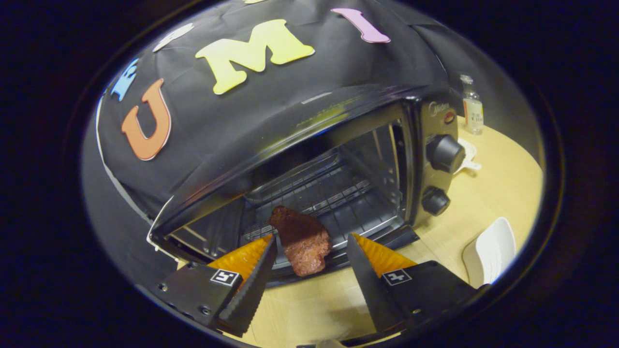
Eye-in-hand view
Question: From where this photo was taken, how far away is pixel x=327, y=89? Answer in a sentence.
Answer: Pixel x=327, y=89 sits 44.7 centimeters from the camera.

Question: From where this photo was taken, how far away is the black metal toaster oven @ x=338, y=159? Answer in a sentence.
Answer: The black metal toaster oven @ x=338, y=159 sits 32.1 centimeters from the camera.

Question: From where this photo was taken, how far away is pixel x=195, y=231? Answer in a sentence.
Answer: Pixel x=195, y=231 sits 14.8 centimeters from the camera.

